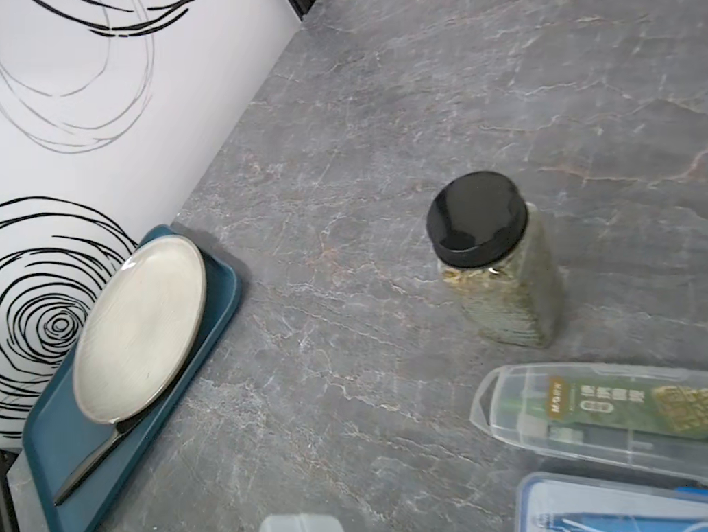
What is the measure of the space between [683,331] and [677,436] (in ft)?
0.191

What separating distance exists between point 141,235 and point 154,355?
0.231 m

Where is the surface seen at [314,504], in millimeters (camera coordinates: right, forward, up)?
(-28, 301, -152)

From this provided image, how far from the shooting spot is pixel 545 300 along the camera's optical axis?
26.2 centimetres

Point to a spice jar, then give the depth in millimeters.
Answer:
[497,263], 223 millimeters

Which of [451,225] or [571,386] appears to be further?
[571,386]

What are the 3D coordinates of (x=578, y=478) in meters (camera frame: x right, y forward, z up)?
(0.106, 0.234, -0.097)

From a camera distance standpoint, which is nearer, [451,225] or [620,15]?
[451,225]

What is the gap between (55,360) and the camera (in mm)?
565

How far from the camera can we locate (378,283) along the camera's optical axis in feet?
1.197

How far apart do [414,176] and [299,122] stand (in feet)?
0.598

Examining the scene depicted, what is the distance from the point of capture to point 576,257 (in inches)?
12.00

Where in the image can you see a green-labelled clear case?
[662, 428]

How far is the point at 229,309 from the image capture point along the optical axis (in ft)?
1.363

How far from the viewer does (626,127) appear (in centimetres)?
33.2

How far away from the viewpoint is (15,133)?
480mm

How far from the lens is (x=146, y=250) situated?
1.666ft

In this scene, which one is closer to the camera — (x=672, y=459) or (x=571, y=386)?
(x=672, y=459)

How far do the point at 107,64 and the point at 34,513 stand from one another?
1.601 ft
